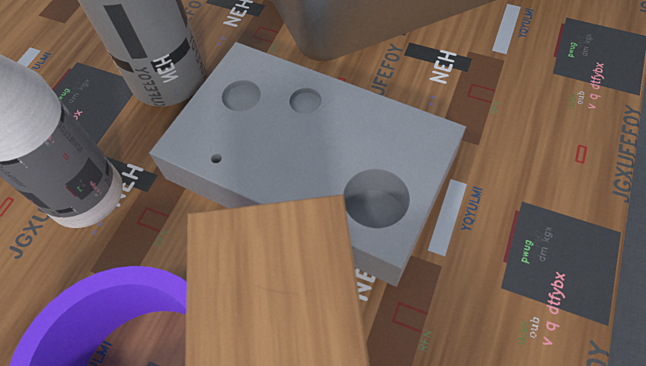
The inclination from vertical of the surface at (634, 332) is 90°.
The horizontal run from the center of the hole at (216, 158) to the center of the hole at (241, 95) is 46mm.
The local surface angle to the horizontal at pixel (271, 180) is 0°.
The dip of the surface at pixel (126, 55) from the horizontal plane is 90°.
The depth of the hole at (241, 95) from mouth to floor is 5mm.
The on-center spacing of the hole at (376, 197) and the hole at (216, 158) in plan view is 92mm.
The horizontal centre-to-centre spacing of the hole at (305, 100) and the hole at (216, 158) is 63mm.
